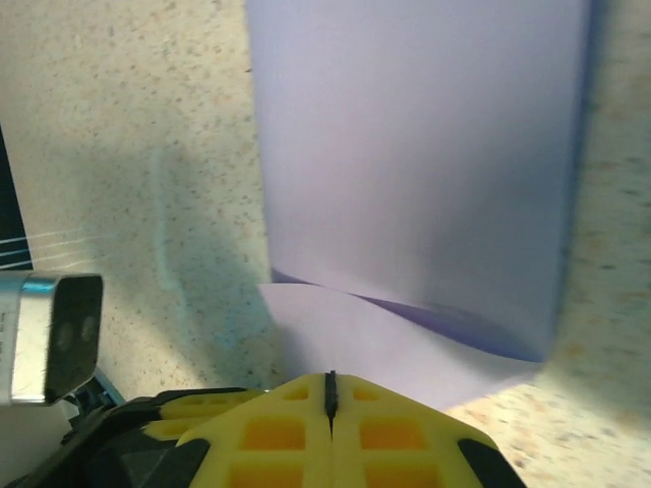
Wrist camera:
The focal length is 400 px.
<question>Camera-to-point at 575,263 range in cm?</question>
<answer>8.6 cm</answer>
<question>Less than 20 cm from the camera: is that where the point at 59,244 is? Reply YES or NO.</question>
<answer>NO</answer>
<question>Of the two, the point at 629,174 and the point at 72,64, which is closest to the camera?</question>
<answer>The point at 629,174</answer>
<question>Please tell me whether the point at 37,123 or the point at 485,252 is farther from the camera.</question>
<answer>The point at 37,123</answer>
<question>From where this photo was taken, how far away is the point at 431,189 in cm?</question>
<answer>10.6 cm</answer>
